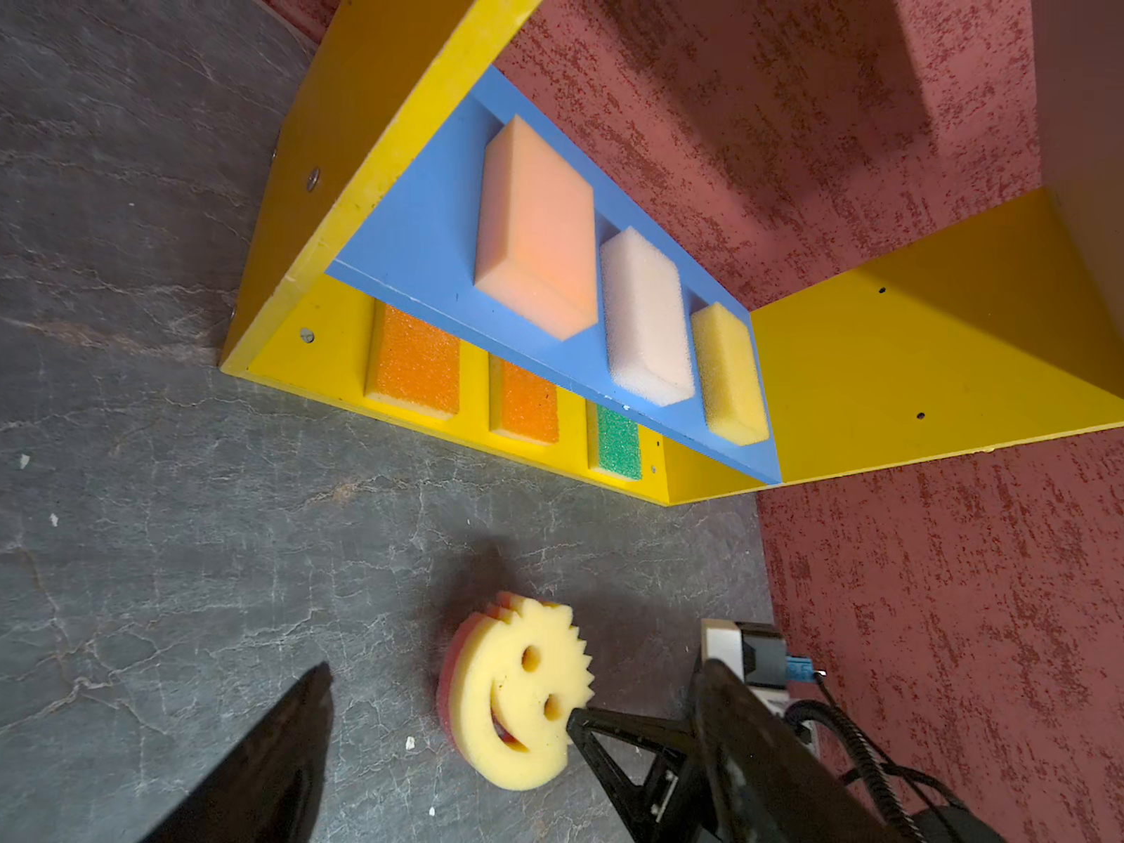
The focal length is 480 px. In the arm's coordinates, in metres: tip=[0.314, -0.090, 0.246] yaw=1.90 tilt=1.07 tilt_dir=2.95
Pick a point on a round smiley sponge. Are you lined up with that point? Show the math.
Round smiley sponge: pixel (513, 686)
Where the gripper would land if lowered straight down: (210, 658)
Error right in the picture: about 0.160 m
Error up in the picture: about -0.019 m
Picture right, in the arm's axes = (cos(yaw), sin(yaw)) = (cos(1.90), sin(1.90)) = (-0.323, 0.946)
Picture up, in the arm's axes = (-sin(yaw), cos(yaw)) = (-0.946, -0.323)
Move = error right * picture right + error up * picture up = 0.160 * (-0.323, 0.946) + (-0.019) * (-0.946, -0.323) = (-0.034, 0.157) m
Goal = tip + move = (0.314, -0.090) + (-0.034, 0.157) = (0.280, 0.067) m
Length of the move = sqrt((-0.034)^2 + 0.157^2) = 0.161 m
Lined up (within 0.02 m)? 0.161 >= 0.02, so no
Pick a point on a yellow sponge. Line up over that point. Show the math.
Yellow sponge: pixel (733, 396)
Where the gripper would land if lowered straight down: (210, 658)
Error right in the picture: about 0.316 m
Error up in the picture: about 0.183 m
Picture right, in the arm's axes = (cos(yaw), sin(yaw)) = (cos(1.90), sin(1.90)) = (-0.323, 0.946)
Picture up, in the arm's axes = (-sin(yaw), cos(yaw)) = (-0.946, -0.323)
Move = error right * picture right + error up * picture up = 0.316 * (-0.323, 0.946) + 0.183 * (-0.946, -0.323) = (-0.275, 0.240) m
Goal = tip + move = (0.314, -0.090) + (-0.275, 0.240) = (0.039, 0.150) m
Length of the move = sqrt((-0.275)^2 + 0.240^2) = 0.365 m
Lined up already (within 0.02 m)? 0.365 >= 0.02, so no
